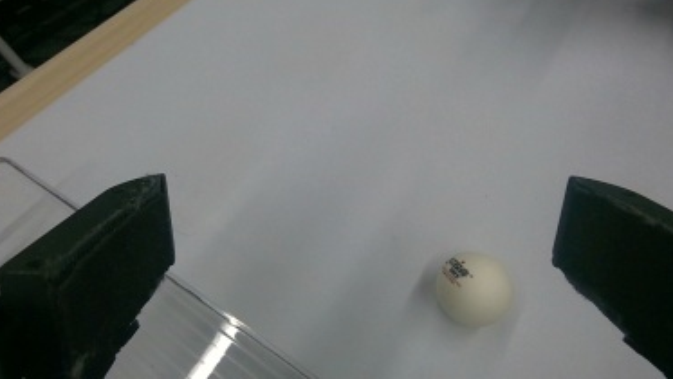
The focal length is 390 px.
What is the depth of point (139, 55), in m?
0.387
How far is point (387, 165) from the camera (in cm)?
29.2
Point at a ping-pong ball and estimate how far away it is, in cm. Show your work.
Pixel: (473, 284)
Edge pixels: (437, 289), (511, 289)
Apparent span = 511 - 437 = 74 px
Physical span ~ 3.7 cm
Distance = focal length * physical span / apparent span = 390 * 3.7 / 74 = 19.5 cm
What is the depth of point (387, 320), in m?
0.228
